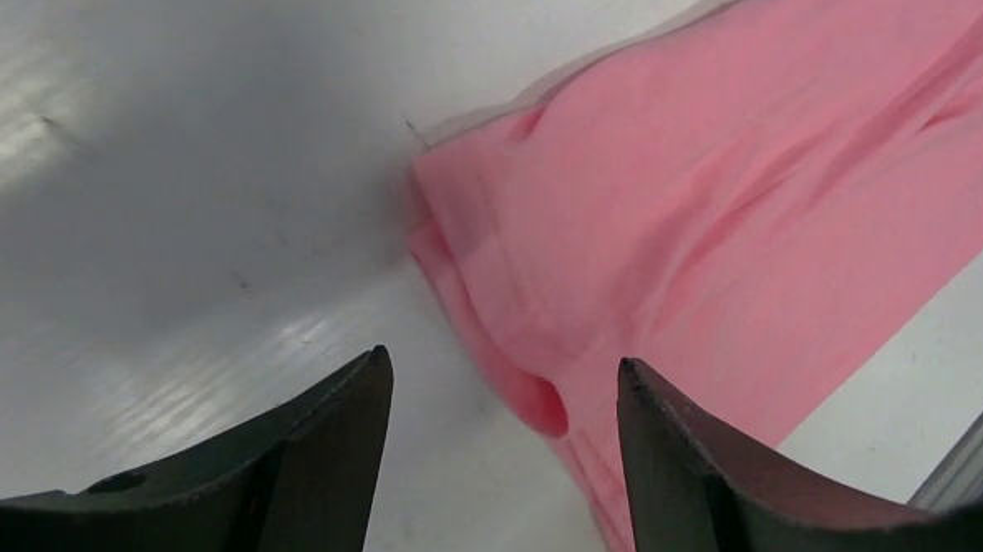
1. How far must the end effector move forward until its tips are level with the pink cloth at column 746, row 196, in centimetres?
11.7 cm
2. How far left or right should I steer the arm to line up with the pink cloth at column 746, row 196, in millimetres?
93 mm right
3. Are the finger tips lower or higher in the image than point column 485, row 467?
higher
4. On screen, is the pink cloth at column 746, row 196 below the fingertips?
no
